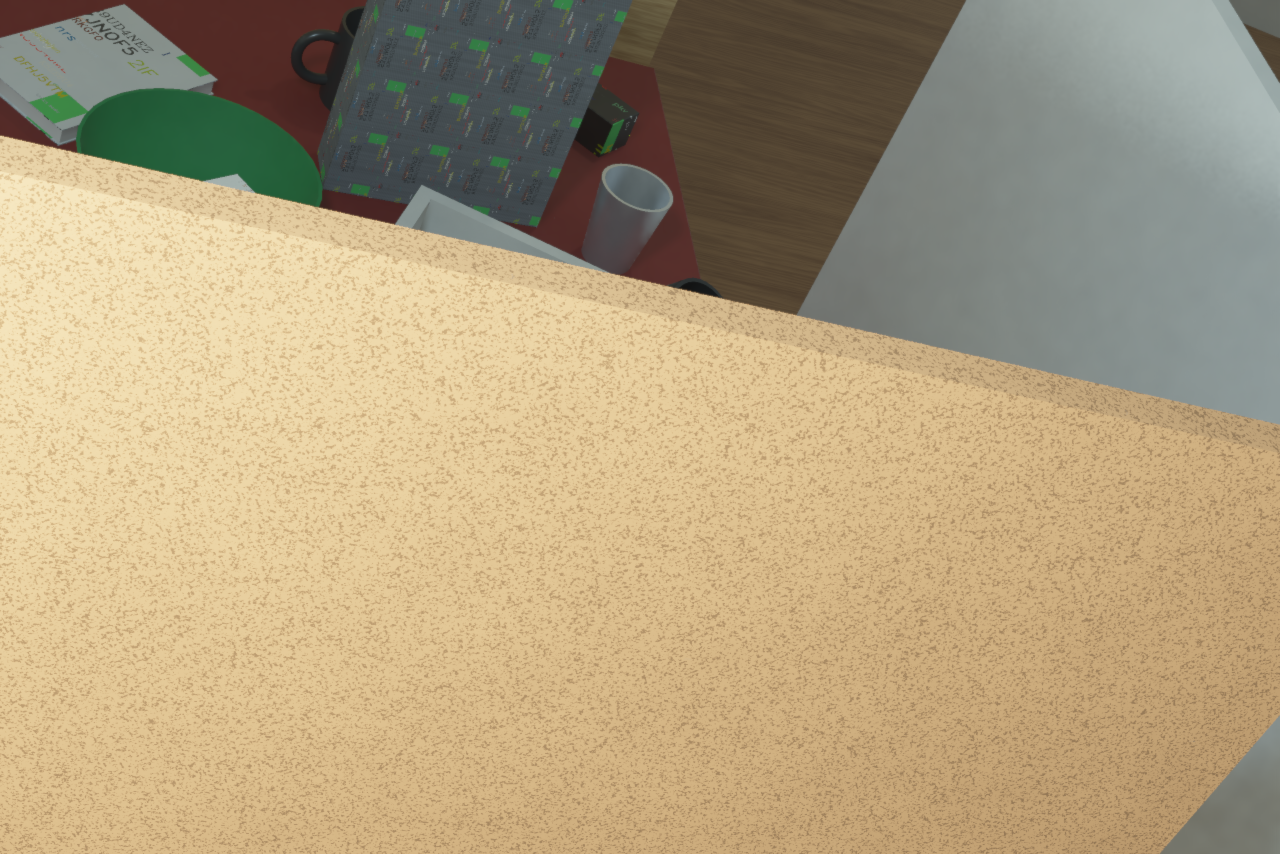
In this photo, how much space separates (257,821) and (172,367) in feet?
0.920

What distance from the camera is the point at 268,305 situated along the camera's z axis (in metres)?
0.750

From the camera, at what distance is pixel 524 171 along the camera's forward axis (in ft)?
5.774

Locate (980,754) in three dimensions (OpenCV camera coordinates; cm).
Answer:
(16.3, 15.7, 98.7)

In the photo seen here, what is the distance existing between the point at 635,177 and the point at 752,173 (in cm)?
186.9

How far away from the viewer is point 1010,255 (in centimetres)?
190.2

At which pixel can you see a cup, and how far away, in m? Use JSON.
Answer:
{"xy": [624, 216], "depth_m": 1.747}

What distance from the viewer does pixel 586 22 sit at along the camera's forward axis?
166.7 centimetres

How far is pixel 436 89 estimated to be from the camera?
168.4 centimetres

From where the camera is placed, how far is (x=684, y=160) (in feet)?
11.754

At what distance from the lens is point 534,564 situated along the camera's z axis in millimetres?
860

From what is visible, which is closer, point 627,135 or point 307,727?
point 307,727

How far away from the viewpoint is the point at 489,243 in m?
1.658

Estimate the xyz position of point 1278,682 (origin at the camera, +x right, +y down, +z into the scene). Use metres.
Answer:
(0.302, 0.121, 0.975)

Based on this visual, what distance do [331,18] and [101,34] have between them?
253 millimetres

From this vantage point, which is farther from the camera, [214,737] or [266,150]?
[266,150]

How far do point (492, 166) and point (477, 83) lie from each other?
8.7 centimetres
